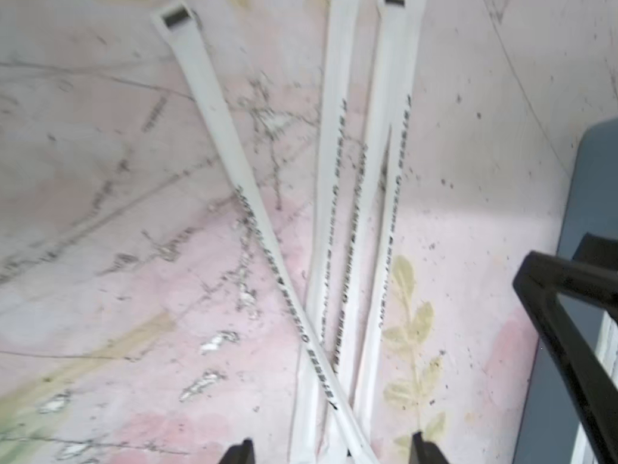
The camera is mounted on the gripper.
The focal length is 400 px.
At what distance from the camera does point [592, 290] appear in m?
0.132 m.
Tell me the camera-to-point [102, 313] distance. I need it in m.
0.168 m.
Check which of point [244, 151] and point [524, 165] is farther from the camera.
Point [524, 165].
